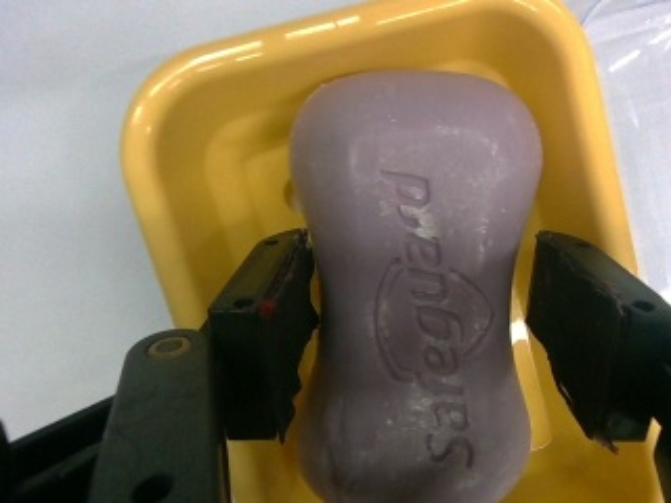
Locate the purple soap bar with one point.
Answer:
(418,304)

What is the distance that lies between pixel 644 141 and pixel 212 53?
0.367ft

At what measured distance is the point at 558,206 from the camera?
0.295 feet

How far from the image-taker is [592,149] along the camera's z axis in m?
0.084

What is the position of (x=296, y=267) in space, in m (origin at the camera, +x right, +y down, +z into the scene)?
(-0.007, 0.003, 0.081)

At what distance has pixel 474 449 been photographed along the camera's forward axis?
0.075 m

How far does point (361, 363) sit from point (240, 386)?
0.021 m

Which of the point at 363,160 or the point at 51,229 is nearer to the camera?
the point at 363,160

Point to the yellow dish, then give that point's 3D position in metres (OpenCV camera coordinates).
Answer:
(170, 147), at (-0.030, -0.019, 0.087)

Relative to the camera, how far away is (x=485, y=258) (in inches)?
2.99

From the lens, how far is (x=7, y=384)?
0.130m

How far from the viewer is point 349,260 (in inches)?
3.11

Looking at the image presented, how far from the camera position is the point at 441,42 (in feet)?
0.264

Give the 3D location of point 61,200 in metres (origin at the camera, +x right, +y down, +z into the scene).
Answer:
(-0.070, -0.013, 0.124)

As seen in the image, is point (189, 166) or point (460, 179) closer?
point (460, 179)

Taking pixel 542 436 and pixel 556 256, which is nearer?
pixel 556 256

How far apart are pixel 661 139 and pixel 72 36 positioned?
0.156 m

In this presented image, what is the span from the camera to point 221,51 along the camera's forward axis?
82 mm
